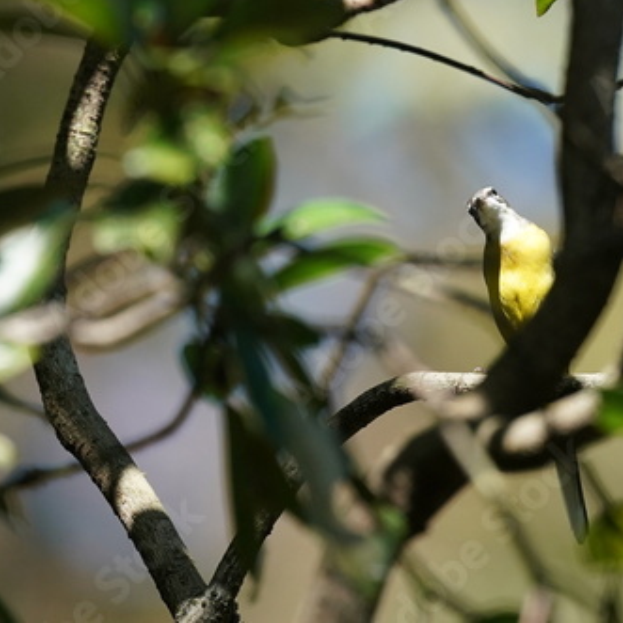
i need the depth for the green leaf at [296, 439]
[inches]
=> I'd say 27.0 inches.
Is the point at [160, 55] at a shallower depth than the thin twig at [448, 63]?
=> Yes.
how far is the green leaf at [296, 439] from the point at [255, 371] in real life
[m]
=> Around 0.030 meters.
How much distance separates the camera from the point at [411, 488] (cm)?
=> 78.1 centimeters.
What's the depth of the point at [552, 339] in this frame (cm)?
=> It's about 73.8 centimeters away.
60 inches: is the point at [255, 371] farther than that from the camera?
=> No.
